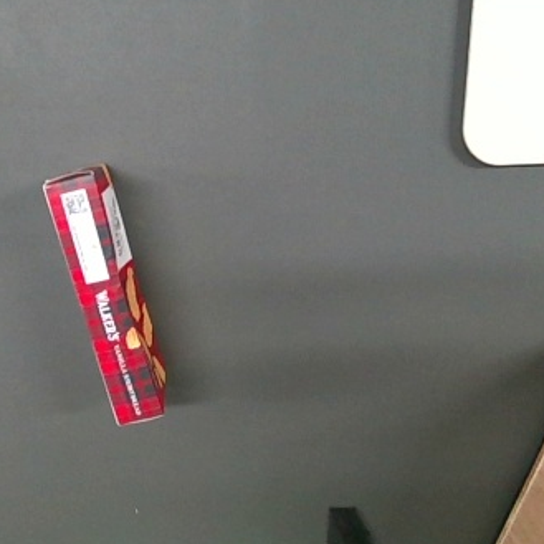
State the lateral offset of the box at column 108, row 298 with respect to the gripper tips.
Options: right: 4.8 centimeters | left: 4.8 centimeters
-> left: 4.8 centimeters
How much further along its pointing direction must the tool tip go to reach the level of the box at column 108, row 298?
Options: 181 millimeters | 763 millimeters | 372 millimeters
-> 372 millimeters
